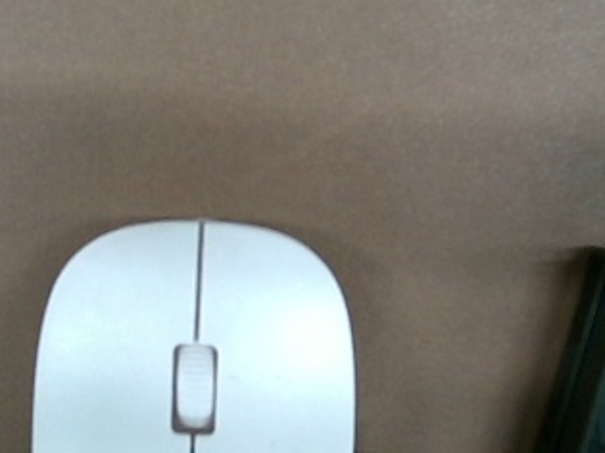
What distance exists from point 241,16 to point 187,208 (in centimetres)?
3.6

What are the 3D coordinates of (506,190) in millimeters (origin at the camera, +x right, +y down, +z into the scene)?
(38, -7, 144)

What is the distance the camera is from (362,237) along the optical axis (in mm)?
143

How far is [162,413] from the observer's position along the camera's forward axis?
124 mm

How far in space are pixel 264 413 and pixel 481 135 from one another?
0.07 meters

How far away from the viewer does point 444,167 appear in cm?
14.2

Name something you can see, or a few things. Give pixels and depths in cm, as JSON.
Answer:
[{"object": "white mouse", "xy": [196, 440], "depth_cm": 12.5}]

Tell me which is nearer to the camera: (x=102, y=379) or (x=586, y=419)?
(x=102, y=379)

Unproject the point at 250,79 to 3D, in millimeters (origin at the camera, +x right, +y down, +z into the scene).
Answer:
(-10, -27, 136)

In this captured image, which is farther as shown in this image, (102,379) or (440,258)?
(440,258)

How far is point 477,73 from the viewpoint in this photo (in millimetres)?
139

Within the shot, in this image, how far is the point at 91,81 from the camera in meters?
0.13

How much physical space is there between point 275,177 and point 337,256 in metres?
0.02

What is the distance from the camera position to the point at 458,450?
0.15 meters

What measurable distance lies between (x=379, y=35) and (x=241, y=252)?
0.153 ft

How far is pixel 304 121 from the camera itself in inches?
5.45

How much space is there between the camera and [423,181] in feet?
0.47
